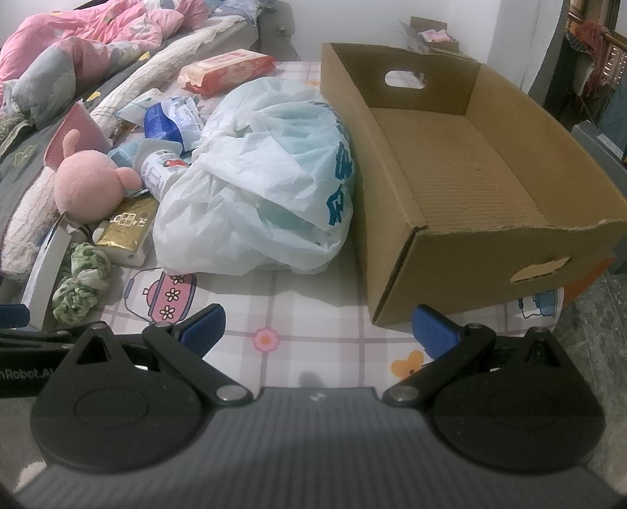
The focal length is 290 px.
camera depth of the cardboard box at column 470, row 188 (centimetres): 34.0
lens-to-spot at column 289, row 296 distance (centimetres): 24.0
estimated depth of the spot at column 331, row 82 (centimetres): 31.8
depth order the spot at column 331, row 170 vs the spot at column 434, row 20 - farther: spot at column 434, row 20
more distant of the spot at column 97, row 92 / the spot at column 475, row 69: spot at column 97, row 92
straight-line distance the spot at column 331, row 82 to the cardboard box at column 470, row 188 (centimetres): 22.0
the spot at column 171, row 77 observed depth (centimetres): 54.0
